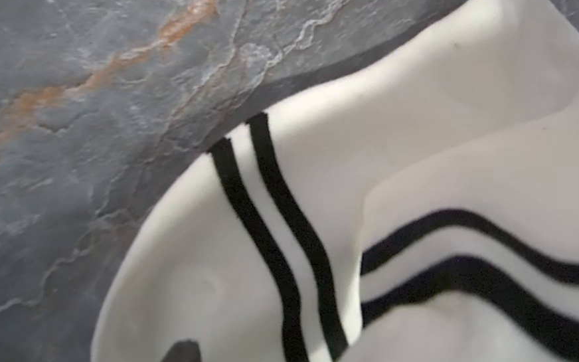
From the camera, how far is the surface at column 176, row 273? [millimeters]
128
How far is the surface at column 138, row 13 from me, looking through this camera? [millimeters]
132
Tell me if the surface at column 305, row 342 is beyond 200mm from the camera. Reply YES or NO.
NO
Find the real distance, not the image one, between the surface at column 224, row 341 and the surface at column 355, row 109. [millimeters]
75
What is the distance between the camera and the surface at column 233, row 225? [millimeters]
132
